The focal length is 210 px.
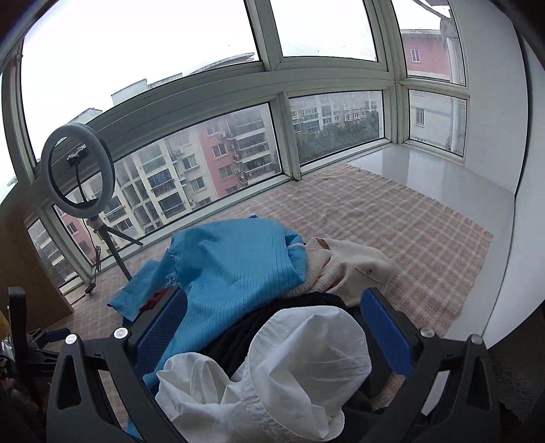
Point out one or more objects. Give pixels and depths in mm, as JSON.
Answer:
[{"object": "white ledge", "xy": [443, 177], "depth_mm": 623}, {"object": "white shirt", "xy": [290, 375], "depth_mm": 130}, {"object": "black garment", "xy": [245, 334], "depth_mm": 198}, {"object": "cream sweater", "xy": [347, 269], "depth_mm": 293}, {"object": "blue garment", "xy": [232, 266], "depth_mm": 284}]

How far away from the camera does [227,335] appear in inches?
7.86

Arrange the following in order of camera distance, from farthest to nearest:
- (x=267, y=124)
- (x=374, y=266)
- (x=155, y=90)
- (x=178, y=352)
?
(x=267, y=124) > (x=155, y=90) > (x=374, y=266) > (x=178, y=352)

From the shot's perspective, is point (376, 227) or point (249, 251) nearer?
point (249, 251)

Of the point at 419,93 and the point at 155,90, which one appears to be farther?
the point at 419,93

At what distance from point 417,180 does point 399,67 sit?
68.5 cm

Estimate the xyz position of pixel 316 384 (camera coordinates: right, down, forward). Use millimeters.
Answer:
(37, 137, 142)

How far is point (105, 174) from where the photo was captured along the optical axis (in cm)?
34.1

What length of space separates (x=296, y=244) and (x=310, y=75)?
0.644 m

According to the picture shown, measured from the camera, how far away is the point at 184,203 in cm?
67.8

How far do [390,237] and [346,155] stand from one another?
55.1 centimetres

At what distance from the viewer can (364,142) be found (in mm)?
966

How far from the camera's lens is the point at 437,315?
0.268 metres

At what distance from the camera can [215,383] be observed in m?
0.153

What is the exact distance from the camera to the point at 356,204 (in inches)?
23.14

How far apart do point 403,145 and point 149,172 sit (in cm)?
122.3

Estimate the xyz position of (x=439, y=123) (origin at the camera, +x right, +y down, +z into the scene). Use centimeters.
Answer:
(87.4, -54.5, 74.2)

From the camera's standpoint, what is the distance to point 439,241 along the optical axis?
400 millimetres
